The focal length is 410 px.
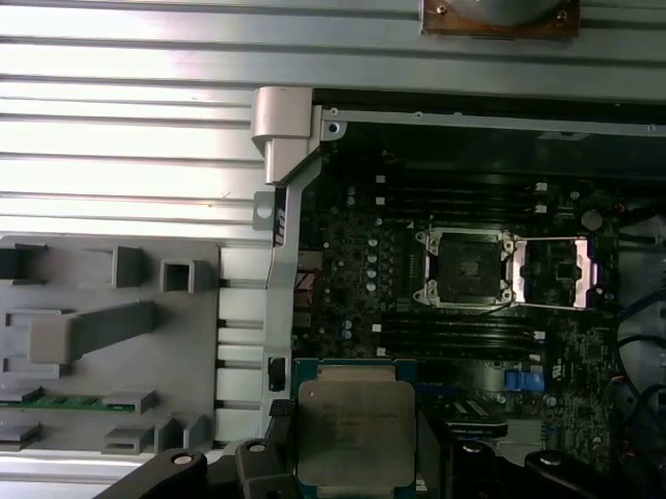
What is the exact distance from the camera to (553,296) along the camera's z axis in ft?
1.268

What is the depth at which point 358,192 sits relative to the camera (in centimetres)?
38.6

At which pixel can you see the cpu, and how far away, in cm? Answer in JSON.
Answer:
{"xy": [355, 432], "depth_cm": 14.8}

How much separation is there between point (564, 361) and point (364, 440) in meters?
0.316

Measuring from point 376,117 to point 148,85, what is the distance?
0.952 ft

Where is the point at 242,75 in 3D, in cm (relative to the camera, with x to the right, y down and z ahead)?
(-8.9, -18.1, 41.7)

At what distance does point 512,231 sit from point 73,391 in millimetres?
449

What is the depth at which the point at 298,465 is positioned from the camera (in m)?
0.148

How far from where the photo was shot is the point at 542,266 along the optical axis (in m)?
0.388

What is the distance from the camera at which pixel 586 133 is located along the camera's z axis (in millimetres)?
243

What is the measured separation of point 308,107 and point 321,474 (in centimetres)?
18.9

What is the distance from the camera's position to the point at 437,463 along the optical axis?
0.117 meters

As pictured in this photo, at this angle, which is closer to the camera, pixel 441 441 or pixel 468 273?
pixel 441 441

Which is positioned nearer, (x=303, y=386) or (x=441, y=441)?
(x=441, y=441)

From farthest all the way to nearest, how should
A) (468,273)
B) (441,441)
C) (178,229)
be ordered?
(178,229) > (468,273) > (441,441)

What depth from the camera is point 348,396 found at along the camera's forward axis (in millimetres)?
149

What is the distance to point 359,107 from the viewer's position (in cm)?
24.2

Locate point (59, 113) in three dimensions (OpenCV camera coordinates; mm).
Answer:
(-277, -143, 417)
